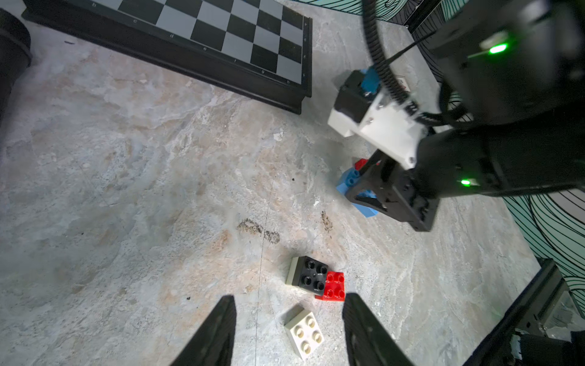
the cream square brick at (304,334) fingertip range (meters):
0.160
the red square brick at (332,285) fingertip range (meters):
0.179
the black brick at (311,274) fingertip range (meters):
0.143
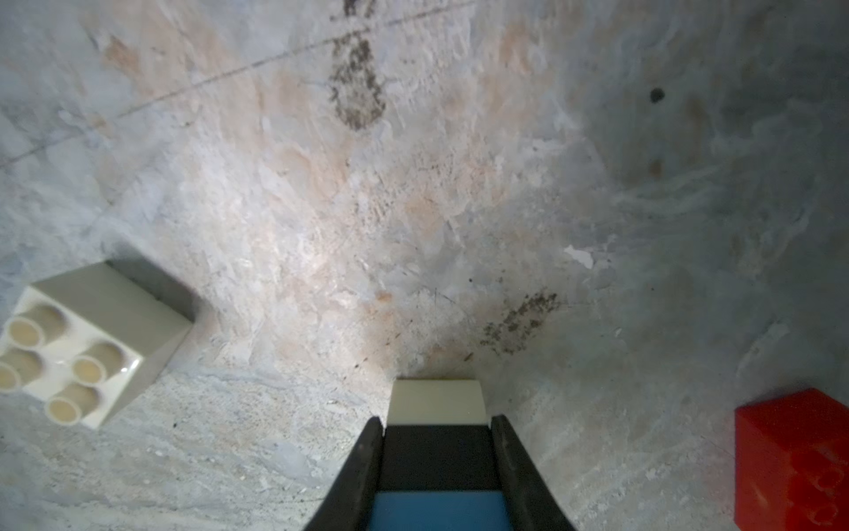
the blue brick at (438,509) fingertip range (meters):
0.028
the cream brick at (436,399) fingertip range (meters):
0.009
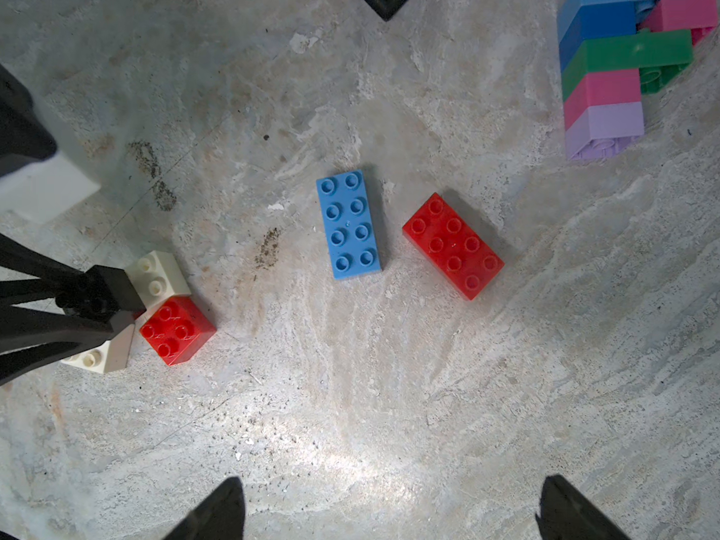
the red oblong brick at (454,246) fingertip range (meters):
0.154
the blue oblong brick at (349,226) fingertip range (meters):
0.161
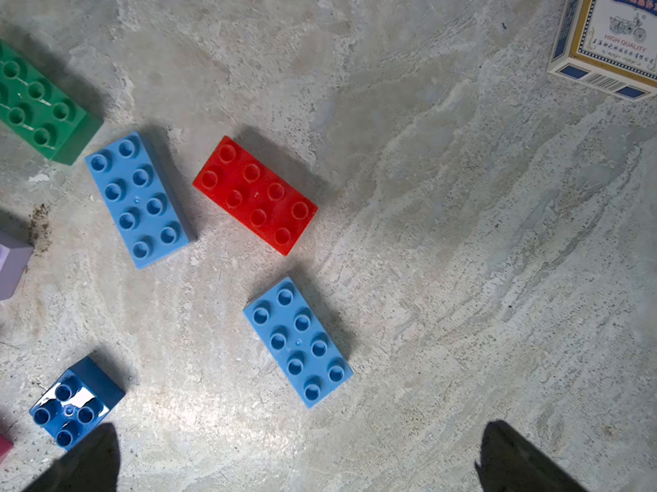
the dark blue brick at (75,408) fingertip range (meters):
0.161
